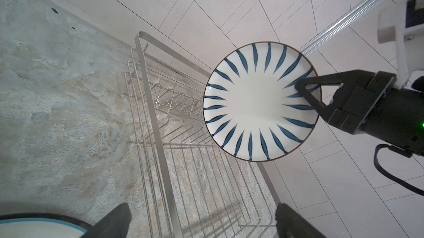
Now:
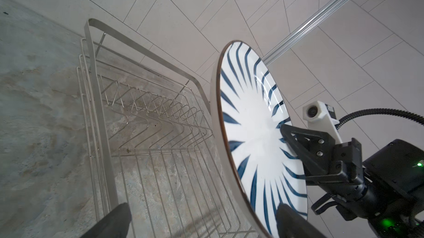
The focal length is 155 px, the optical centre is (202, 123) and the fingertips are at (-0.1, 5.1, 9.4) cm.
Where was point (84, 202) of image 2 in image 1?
[132, 183]
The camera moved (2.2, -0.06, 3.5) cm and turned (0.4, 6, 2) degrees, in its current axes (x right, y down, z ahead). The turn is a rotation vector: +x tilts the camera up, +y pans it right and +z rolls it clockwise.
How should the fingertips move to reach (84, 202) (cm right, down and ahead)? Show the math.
Match in image 1: (132, 183)
Lens distortion: small
With the camera's turn undone = (132, 183) rotated by (-0.4, -6, -2) degrees = (114, 190)
Parallax in x = 114 - 84 = 30 px
Pixels from centre = 114 - 202 = -88 px
Depth = (focal length · move right - pixels from centre · move ahead) / parallax = (155 · 2.2 - (-88) · 3.5) / 30 = (341 - (-308)) / 30 = 649 / 30 = 21.6 cm
Right of the camera ≈ -16.5 cm
Down from the camera ≈ 10.3 cm
Offset = (right, down, depth) - fingertips = (-16.5, 10.3, 21.6) - (-0.1, 5.1, 9.4) = (-16.4, 5.2, 12.2) cm
Between the fingers? no
